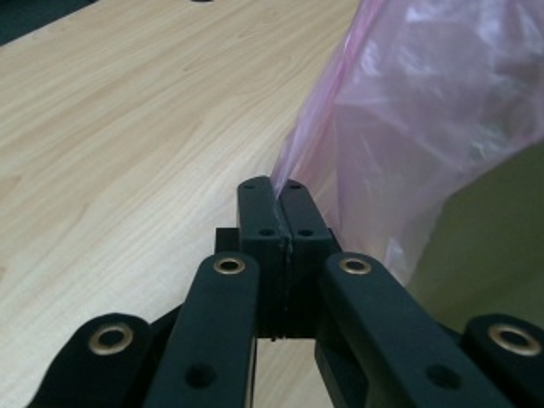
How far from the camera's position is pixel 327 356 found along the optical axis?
79mm

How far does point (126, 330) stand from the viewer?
0.059 meters

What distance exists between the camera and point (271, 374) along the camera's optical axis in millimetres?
193

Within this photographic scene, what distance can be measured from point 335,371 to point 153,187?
215 mm

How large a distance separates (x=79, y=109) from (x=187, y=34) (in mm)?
144

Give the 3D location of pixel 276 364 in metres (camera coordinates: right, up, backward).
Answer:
(0.002, -0.085, -0.196)

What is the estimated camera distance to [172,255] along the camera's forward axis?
230 mm

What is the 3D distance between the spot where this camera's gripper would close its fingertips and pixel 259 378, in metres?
0.114

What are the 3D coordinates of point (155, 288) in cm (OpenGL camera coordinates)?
(-7.0, -5.1, -21.7)

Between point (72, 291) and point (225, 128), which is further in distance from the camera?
point (225, 128)

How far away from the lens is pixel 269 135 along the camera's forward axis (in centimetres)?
29.6

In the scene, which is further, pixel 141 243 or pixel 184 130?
pixel 184 130

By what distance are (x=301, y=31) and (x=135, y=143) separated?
0.218 meters

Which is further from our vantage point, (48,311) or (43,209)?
(43,209)

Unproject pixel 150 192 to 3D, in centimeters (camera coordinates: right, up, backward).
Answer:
(-8.7, 0.8, -25.7)

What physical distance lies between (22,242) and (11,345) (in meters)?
0.068

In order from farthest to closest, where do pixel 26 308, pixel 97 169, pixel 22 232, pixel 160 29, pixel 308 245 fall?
1. pixel 160 29
2. pixel 97 169
3. pixel 22 232
4. pixel 26 308
5. pixel 308 245

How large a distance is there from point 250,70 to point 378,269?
30.5 centimetres

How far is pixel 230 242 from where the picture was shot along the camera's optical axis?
97mm

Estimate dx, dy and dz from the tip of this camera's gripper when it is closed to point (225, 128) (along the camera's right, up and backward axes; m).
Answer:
(-0.038, 0.069, -0.185)

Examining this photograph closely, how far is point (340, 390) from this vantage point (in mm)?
69

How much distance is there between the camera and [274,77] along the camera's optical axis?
0.341 metres

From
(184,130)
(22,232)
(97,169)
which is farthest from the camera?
(184,130)

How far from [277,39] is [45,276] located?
0.303 meters

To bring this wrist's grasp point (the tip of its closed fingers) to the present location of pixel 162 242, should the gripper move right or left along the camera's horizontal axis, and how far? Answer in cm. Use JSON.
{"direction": "left", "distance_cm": 7.1}

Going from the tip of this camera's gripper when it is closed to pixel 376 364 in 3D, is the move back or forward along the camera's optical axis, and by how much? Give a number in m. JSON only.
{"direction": "back", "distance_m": 0.057}

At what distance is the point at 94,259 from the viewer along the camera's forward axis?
0.225 metres
